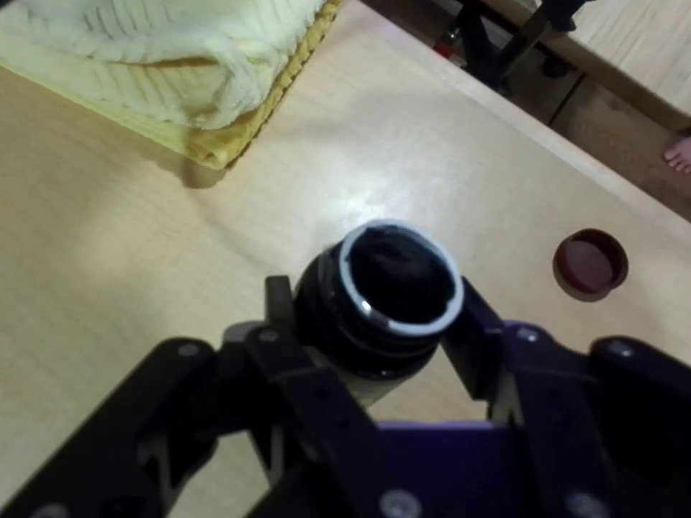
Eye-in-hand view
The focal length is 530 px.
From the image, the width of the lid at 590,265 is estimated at 4.5 cm.
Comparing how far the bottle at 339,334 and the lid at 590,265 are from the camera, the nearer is the bottle.
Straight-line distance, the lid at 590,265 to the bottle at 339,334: 25.9 cm.
